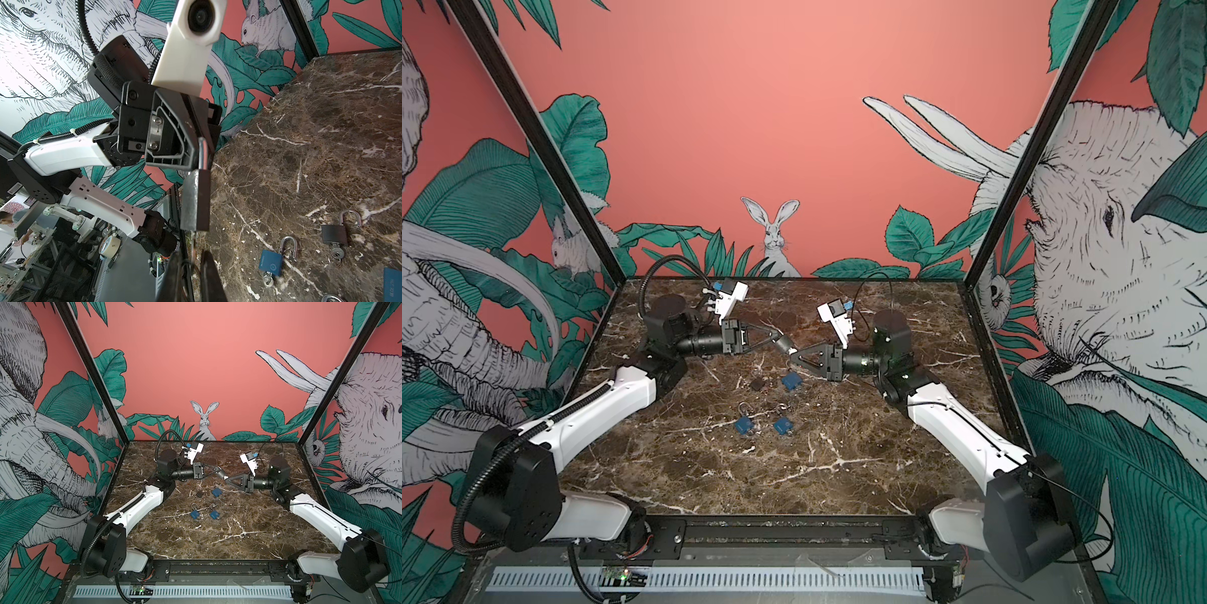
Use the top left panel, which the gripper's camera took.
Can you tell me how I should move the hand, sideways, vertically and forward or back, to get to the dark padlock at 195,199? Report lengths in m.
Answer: right: 0.004, up: 0.032, forward: 0.009
